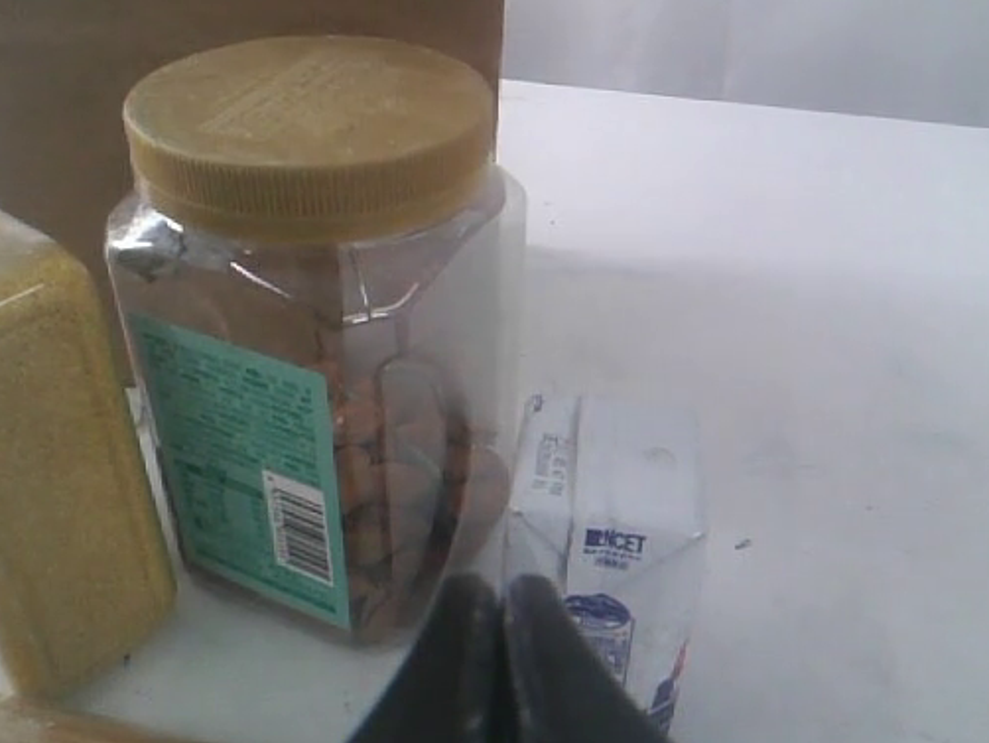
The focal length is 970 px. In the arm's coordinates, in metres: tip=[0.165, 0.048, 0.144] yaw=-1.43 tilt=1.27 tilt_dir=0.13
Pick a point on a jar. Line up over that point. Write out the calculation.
Jar: at (314, 247)
Spot straight below the gripper: below the picture
Offset right in the picture ≈ -0.040 m
Offset up in the picture ≈ 0.134 m
Picture right, in the arm's axes = (cos(yaw), sin(yaw)) = (cos(-1.43), sin(-1.43)) = (0.140, -0.990)
Picture up, in the arm's axes = (-sin(yaw), cos(yaw)) = (0.990, 0.140)
Move = offset right × picture right + offset up × picture up = -0.040 × (0.140, -0.990) + 0.134 × (0.990, 0.140) = (0.127, 0.058) m
Target = tip + move = (0.165, 0.048) + (0.127, 0.058) = (0.292, 0.106) m
Length of the move = √(0.127² + 0.058²) = 0.140 m
Lined up before the move (within 0.02 m)? 0.140 ≥ 0.02, so no
